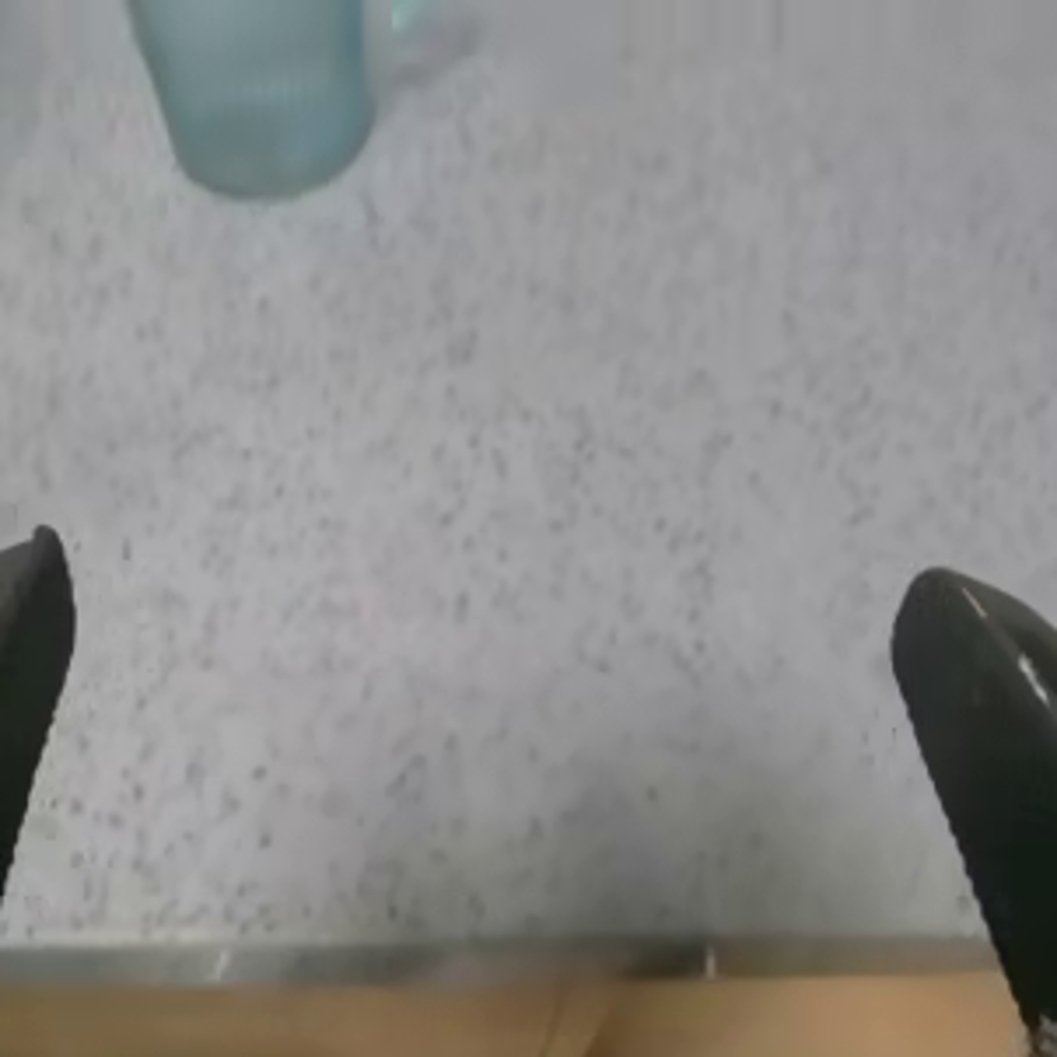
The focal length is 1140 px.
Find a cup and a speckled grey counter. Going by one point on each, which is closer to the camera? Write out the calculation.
Cup: at (260, 85), depth: about 36.5 cm
Speckled grey counter: at (677, 526), depth: about 32.0 cm
Comparison: 32.0 < 36.5
Closer to the camera: speckled grey counter
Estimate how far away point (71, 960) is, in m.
0.270
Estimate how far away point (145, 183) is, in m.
0.413
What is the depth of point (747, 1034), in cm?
25.2
